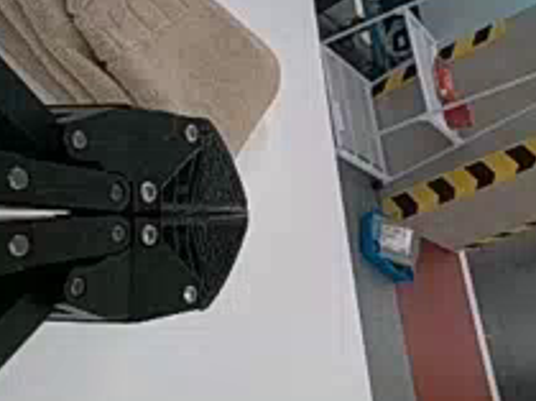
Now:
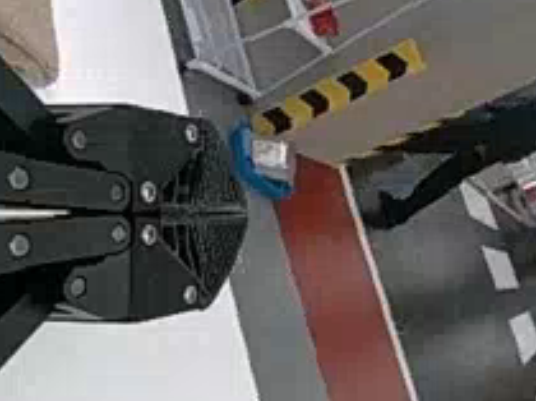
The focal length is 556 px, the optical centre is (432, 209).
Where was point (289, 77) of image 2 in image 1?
[420, 165]
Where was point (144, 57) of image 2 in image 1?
[314, 183]
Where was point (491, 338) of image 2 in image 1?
out of view
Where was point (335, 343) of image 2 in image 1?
out of view
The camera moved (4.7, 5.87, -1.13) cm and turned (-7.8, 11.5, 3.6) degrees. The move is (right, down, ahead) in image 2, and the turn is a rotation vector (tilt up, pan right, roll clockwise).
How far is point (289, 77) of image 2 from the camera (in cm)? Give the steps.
Same point in image 1: (420, 165)
Lens distortion: small
Without the rotation = (420, 165) rotated by (7.8, -11.5, -3.6) degrees = (299, 90)
Parallax in y = 90 − 77 = 13 px
Pixels from centre = 90 − 209 = -119 px
Depth = (focal length × move down − pixels from centre × move ahead) / parallax = (556 × 5.87 − (-119) × (-1.13)) / 13 = (3263.72 − 134.47) / 13 = 3129.25 / 13 = 240.7 cm
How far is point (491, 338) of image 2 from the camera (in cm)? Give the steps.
Same point in image 1: out of view, so can't triangulate
Estimated depth ≈ 544.5 cm
